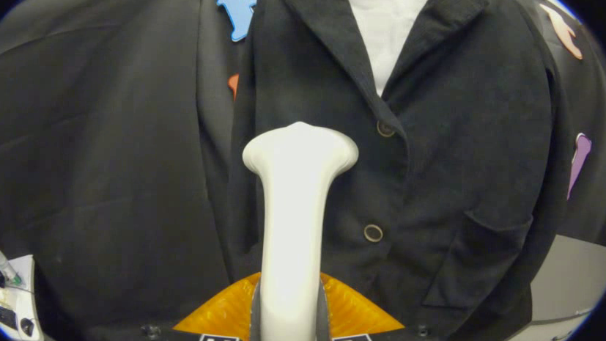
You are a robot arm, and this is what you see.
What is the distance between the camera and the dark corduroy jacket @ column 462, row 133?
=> 19.2 cm
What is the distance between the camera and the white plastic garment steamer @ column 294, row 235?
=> 12.1 cm
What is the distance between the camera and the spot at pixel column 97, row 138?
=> 54.0 cm
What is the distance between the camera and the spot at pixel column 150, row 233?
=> 75.0 cm
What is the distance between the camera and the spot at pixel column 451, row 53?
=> 17.0 cm
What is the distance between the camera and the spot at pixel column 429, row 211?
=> 22.1 cm
